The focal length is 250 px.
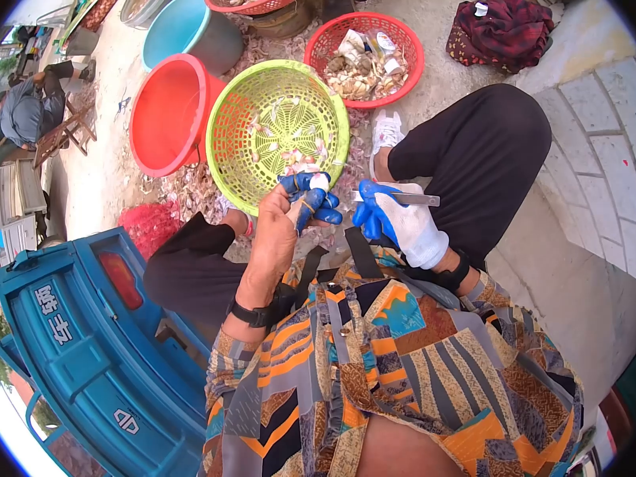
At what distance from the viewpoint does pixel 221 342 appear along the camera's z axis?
1.112ft

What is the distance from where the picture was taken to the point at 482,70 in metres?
0.563

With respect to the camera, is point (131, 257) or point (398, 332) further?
point (131, 257)

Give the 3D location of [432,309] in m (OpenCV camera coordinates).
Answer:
(0.122, 0.076, 0.233)

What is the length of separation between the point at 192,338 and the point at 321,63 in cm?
97.4

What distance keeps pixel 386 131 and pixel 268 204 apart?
0.441 metres

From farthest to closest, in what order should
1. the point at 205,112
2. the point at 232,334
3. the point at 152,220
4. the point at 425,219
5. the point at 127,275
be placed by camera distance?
the point at 152,220
the point at 127,275
the point at 205,112
the point at 232,334
the point at 425,219

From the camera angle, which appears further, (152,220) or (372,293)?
(152,220)

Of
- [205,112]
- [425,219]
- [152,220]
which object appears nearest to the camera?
[425,219]

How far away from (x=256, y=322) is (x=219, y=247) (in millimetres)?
349

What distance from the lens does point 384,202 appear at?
0.262m

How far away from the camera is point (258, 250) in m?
0.305

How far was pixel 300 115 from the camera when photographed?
0.529 meters

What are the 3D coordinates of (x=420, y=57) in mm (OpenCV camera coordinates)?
(290, -502, 501)

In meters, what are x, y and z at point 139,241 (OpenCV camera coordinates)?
(-0.832, 0.016, 0.920)

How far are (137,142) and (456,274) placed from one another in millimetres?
995

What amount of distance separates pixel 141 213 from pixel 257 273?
3.211 feet

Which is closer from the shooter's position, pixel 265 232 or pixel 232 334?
pixel 265 232

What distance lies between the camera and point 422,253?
27.3 cm

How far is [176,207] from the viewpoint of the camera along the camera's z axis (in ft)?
3.165

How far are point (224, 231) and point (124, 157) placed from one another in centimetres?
101.0

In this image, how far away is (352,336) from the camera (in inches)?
9.66

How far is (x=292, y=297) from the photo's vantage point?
380 millimetres
